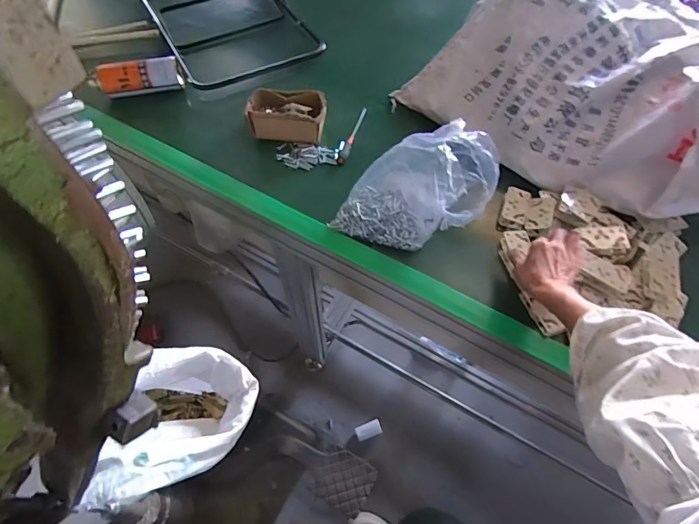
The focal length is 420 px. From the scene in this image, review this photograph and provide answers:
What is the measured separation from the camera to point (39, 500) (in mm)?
271

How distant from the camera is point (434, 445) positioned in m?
1.36

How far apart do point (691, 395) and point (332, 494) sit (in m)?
1.02

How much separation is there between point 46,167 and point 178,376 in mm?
454

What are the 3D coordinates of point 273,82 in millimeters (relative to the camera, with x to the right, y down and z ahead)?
(-173, -413, 964)

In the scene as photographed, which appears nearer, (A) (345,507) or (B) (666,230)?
(B) (666,230)

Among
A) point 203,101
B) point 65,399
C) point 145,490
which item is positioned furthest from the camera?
point 203,101

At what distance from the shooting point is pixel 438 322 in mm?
723

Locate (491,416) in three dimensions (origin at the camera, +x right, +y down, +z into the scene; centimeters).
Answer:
(43.8, 47.7, 129.1)

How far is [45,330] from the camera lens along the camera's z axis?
205 millimetres

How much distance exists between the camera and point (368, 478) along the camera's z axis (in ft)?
3.72

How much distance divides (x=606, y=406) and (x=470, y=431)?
3.632 feet

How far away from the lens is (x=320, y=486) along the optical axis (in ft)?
3.73

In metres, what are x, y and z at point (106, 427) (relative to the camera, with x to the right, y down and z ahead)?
(-0.135, 0.092, 0.234)

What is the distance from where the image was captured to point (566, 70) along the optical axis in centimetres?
79.6

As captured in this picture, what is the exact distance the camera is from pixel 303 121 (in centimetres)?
82.9

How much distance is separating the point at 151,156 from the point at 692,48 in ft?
3.55

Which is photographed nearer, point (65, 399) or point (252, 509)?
point (65, 399)

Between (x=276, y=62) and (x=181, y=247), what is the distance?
716 mm

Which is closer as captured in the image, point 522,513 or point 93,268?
point 93,268

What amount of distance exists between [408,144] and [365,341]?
88.8 centimetres

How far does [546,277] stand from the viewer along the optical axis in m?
0.56

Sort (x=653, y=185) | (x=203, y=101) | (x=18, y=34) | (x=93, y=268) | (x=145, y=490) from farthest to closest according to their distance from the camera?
(x=203, y=101) → (x=653, y=185) → (x=145, y=490) → (x=93, y=268) → (x=18, y=34)
